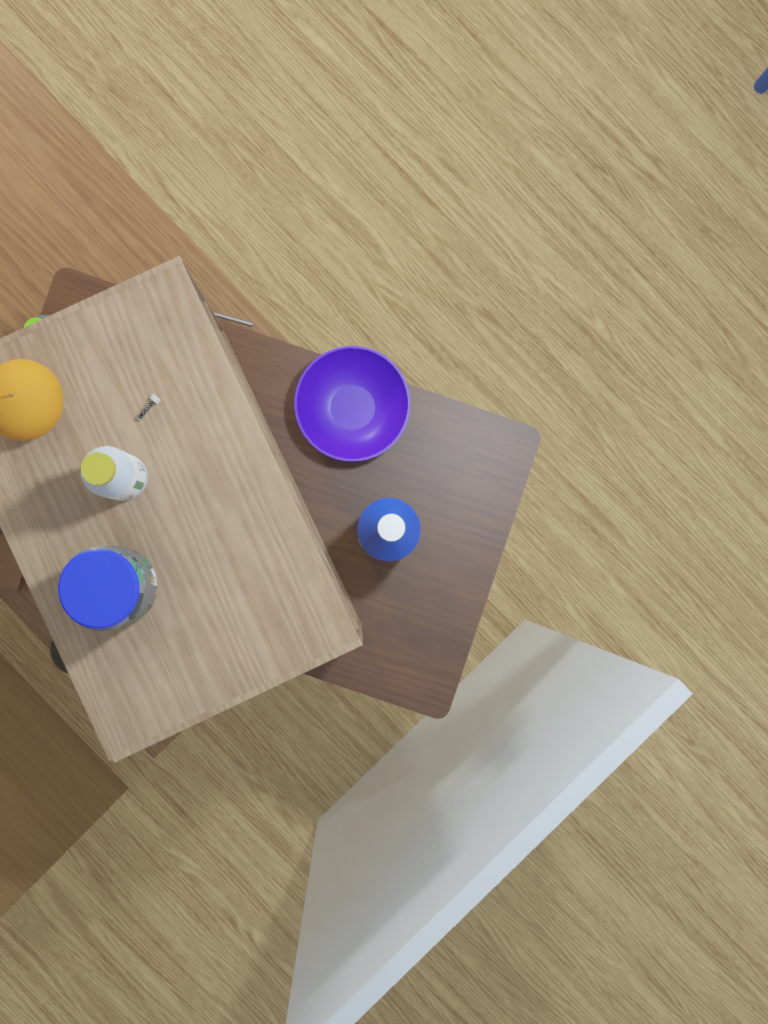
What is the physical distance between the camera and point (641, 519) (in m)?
2.507

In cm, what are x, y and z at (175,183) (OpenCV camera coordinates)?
(-39.1, -61.7, 251.2)

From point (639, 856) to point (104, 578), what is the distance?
1548 millimetres

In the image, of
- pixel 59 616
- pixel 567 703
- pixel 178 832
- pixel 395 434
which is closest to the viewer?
pixel 59 616

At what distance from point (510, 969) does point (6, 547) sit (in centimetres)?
129.9

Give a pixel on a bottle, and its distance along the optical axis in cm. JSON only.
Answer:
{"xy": [389, 529], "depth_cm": 149.2}

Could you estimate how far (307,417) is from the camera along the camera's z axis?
5.811 feet

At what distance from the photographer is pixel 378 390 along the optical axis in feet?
5.882

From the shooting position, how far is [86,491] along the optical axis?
1.364 metres

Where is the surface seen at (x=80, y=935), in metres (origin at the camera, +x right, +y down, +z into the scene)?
(-0.559, 0.780, 2.463)

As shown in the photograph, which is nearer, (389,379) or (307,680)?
(389,379)

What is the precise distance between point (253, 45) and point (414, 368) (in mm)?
682

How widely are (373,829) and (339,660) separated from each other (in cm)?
30.4

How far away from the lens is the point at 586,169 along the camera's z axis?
2.527 m

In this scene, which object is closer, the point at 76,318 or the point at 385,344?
the point at 76,318

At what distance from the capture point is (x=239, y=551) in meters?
1.365

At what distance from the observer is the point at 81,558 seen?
1254 millimetres

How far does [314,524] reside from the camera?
5.855ft
